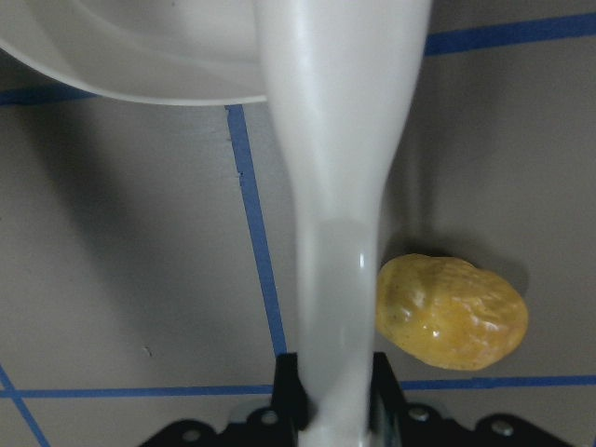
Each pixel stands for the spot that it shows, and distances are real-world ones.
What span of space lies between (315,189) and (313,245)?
1.6 centimetres

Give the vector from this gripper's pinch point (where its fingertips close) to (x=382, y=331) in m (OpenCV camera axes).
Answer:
(0.034, 0.003, 0.088)

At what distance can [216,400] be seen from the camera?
1.130ft

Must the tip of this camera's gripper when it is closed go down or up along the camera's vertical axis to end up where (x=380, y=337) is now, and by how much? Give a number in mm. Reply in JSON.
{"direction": "down", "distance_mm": 22}

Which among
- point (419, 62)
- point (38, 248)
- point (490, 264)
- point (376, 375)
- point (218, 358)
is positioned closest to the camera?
point (419, 62)

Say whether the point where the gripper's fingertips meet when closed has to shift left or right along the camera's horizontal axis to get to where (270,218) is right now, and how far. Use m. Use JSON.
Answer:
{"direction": "left", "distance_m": 0.031}

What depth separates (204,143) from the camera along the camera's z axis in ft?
0.80

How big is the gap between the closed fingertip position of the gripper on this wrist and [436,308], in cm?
9.4

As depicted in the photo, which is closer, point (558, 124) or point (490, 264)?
point (558, 124)

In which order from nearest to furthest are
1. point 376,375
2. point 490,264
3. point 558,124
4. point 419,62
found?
point 419,62, point 376,375, point 558,124, point 490,264

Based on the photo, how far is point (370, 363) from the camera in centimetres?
13.0

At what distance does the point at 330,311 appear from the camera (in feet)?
0.40

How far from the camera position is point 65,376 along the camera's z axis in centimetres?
34.6

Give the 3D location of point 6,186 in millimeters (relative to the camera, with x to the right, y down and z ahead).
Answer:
(-186, -21, 268)

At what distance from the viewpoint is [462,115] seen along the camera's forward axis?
224mm

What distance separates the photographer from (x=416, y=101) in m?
0.22

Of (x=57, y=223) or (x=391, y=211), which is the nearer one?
(x=391, y=211)

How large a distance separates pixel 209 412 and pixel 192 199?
7.57 inches

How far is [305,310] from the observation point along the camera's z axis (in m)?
0.12

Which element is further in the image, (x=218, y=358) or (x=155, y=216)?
(x=218, y=358)

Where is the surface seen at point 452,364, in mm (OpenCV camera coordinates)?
(85, 82, 246)

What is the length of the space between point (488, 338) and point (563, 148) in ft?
0.36

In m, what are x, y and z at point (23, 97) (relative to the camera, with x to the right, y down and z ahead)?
(-0.157, -0.069, 0.240)

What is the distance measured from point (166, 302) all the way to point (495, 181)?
0.743 ft

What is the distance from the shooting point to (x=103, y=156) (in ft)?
0.83

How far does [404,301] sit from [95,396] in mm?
277

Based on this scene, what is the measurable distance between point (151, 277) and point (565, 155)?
26.2cm
